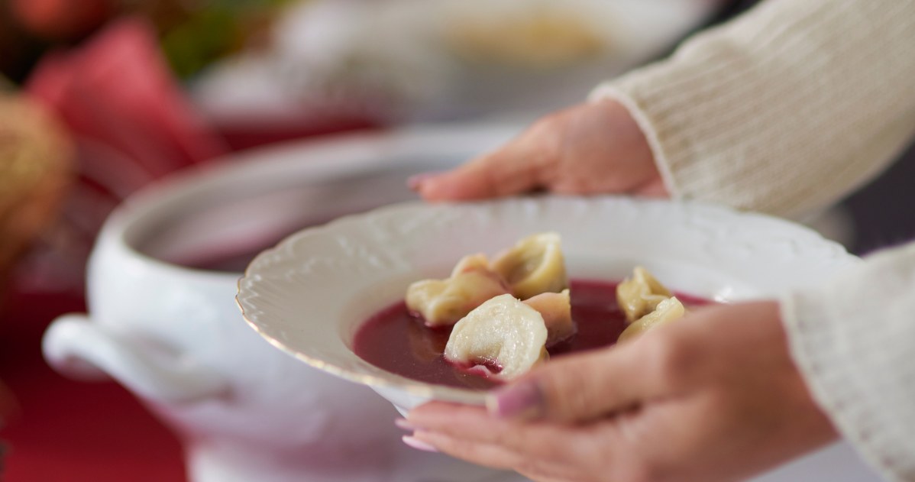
**What gripper opening do I need for the dumpling in soup at pixel <499, 338>?
(A) 3.7 cm
(B) 2.0 cm
(C) 1.0 cm**
A

**What distance is there between the small dumpling at pixel <455, 292> and the dumpling in soup at pixel <499, 338>?
(A) 1.8 cm
(B) 3.9 cm
(C) 8.1 cm**
B

**Which is at less depth: the dumpling in soup at pixel <499, 338> or the tureen handle?
(A) the tureen handle
(B) the dumpling in soup**
B

